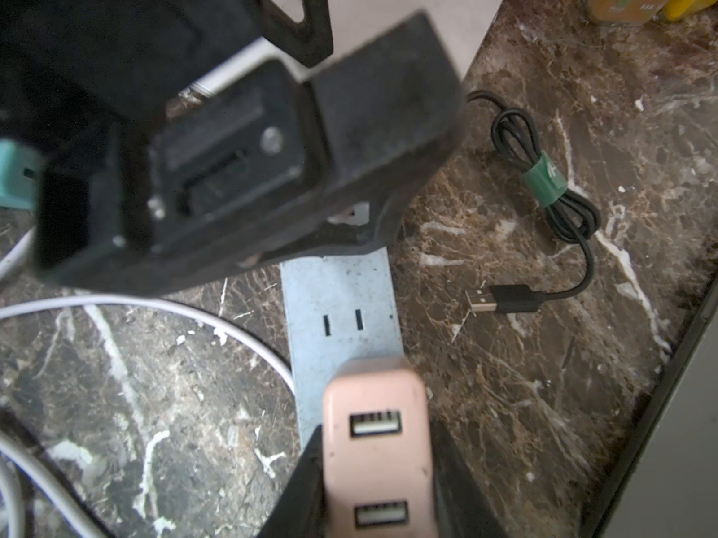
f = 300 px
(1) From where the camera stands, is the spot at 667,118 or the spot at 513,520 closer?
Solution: The spot at 513,520 is the nearer one.
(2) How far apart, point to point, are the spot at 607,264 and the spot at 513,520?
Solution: Estimated: 5.2 inches.
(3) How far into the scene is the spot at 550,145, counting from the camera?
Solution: It's 6.6 inches away.
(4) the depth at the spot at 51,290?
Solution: 5.7 inches, roughly.
